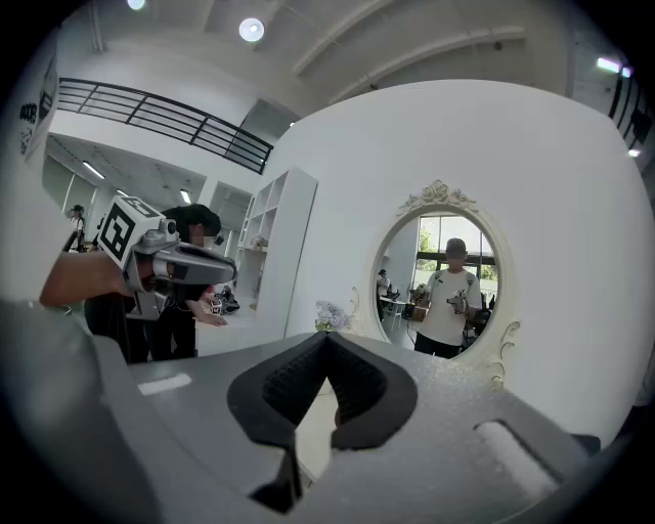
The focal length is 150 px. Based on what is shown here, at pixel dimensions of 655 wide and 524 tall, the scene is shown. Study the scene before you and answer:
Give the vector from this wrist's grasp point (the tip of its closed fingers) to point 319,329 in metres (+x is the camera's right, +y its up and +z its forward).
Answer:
(-0.031, -0.281, 0.591)

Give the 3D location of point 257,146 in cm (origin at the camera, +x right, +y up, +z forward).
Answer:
(-168.5, 268.5, 304.3)

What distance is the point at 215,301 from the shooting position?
934 mm

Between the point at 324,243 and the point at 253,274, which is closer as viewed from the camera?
the point at 324,243

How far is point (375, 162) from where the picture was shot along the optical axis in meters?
0.738

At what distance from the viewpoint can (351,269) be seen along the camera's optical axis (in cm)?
73.6

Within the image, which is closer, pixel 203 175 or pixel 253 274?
pixel 253 274

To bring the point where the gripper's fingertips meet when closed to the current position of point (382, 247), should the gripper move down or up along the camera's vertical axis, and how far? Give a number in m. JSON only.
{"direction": "up", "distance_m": 0.102}

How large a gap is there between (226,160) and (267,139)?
118.1cm

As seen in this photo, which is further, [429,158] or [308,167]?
[308,167]

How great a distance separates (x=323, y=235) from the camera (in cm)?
96.1

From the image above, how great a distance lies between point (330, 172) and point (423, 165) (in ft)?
2.284

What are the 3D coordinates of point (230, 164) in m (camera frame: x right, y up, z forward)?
(-2.080, 2.032, 2.697)

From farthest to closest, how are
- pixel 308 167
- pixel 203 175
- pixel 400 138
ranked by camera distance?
1. pixel 203 175
2. pixel 308 167
3. pixel 400 138

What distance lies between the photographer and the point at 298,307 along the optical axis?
40.37 inches

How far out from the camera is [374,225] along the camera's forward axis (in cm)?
68.2

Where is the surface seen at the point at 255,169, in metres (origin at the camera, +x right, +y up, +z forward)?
(-1.675, 2.072, 3.099)

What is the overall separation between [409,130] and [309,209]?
0.834m

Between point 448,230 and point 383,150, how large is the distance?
0.550 meters

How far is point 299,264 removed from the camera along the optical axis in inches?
44.25

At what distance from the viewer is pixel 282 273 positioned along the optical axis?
1.054 m

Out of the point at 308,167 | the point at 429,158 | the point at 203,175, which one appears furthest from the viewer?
the point at 203,175

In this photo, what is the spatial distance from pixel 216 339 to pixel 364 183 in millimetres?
1252

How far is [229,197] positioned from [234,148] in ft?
3.783

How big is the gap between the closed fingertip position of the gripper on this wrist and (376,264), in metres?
0.572

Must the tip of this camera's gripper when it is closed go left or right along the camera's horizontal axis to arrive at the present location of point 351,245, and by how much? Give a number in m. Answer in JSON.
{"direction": "right", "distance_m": 0.126}

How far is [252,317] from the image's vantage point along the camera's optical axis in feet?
3.487
